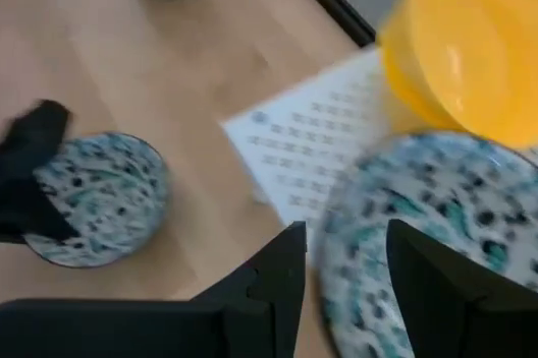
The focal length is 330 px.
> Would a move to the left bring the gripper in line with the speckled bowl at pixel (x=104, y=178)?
yes
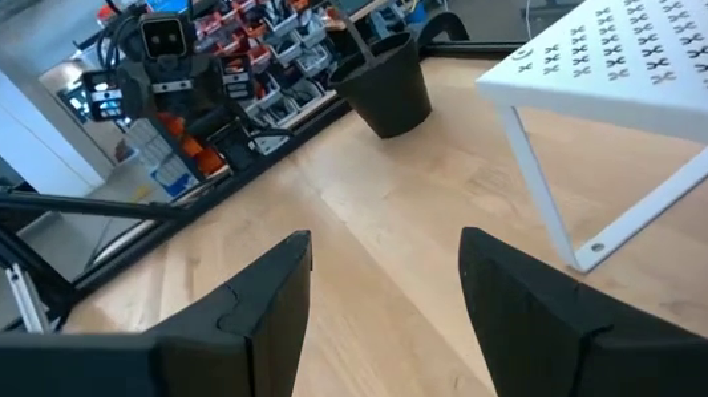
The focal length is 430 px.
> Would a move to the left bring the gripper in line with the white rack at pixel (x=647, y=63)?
no
